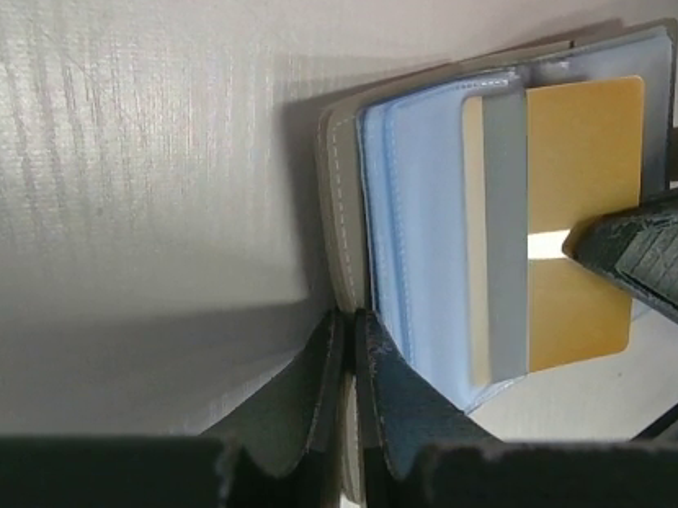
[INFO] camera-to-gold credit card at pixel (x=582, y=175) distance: 18 cm
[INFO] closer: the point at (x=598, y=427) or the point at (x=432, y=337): the point at (x=432, y=337)
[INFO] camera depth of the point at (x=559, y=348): 19 cm
